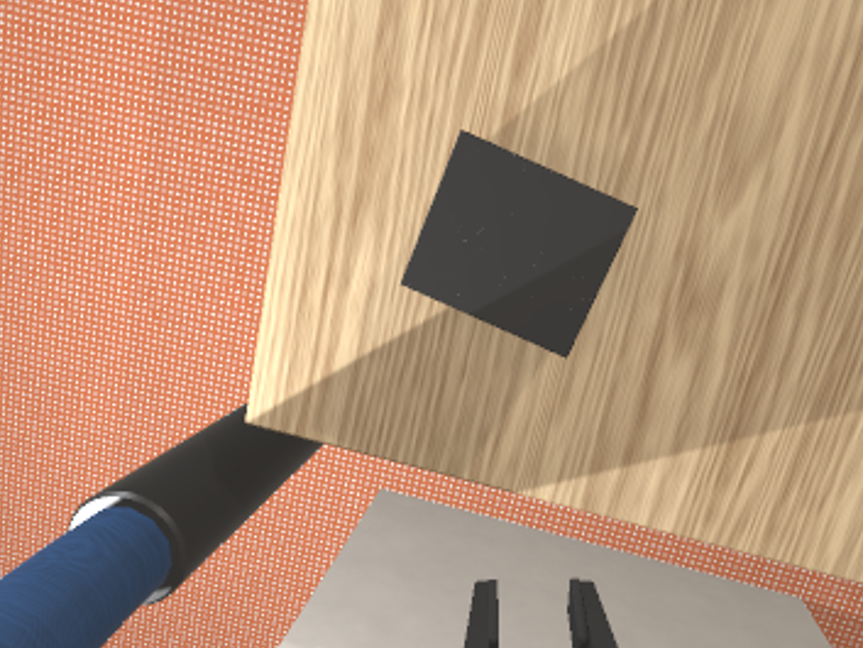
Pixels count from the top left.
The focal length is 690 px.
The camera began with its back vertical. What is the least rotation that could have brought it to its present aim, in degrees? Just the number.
77
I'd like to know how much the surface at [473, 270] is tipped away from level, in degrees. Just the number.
0
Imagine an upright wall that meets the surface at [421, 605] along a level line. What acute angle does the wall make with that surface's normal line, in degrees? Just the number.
90
